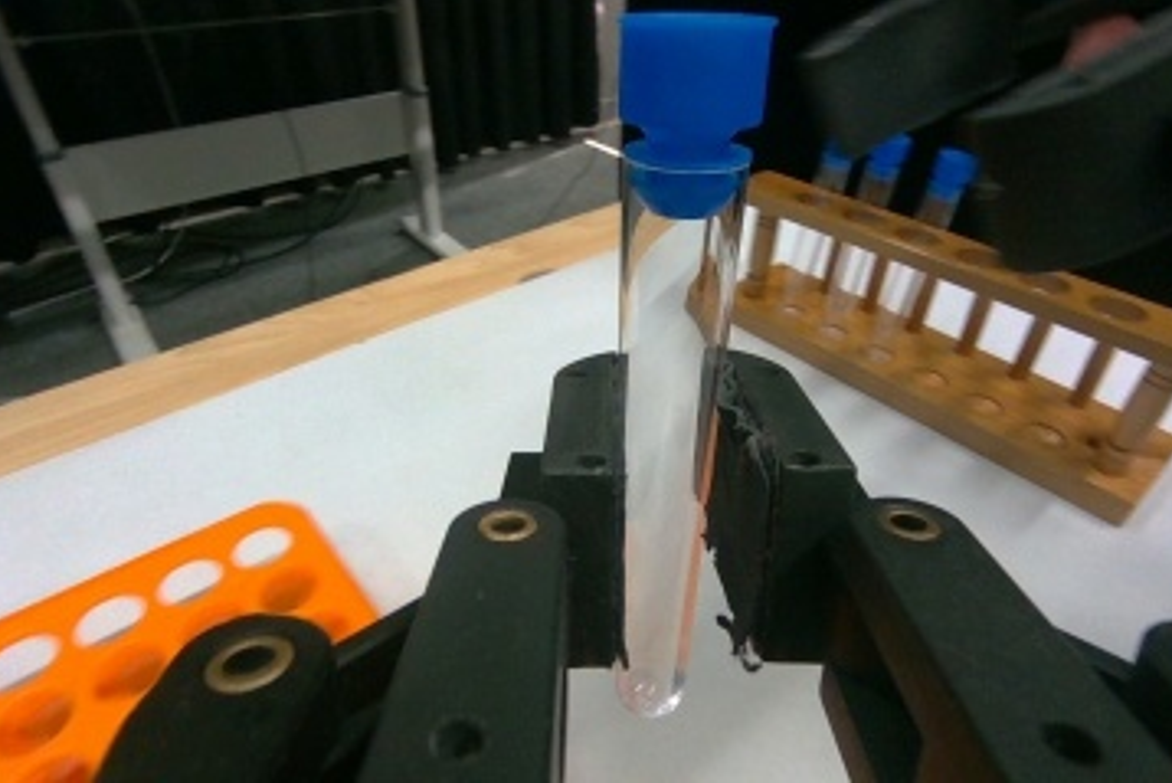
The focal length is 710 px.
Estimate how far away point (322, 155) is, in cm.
169.0
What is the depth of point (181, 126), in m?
1.708
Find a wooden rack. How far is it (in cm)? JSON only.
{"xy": [1091, 450], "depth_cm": 33.0}
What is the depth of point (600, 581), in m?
0.080
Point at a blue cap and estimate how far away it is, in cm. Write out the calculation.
Location: (692, 67)
Edges: (620, 109), (760, 119)
Size in pixels = √((760 − 620)² + (119 − 109)²) = 140 px
Actual size ≈ 1.2 cm
Depth = focal length × actual size / size in pixels = 710 × 1.2 / 140 = 6.1 cm
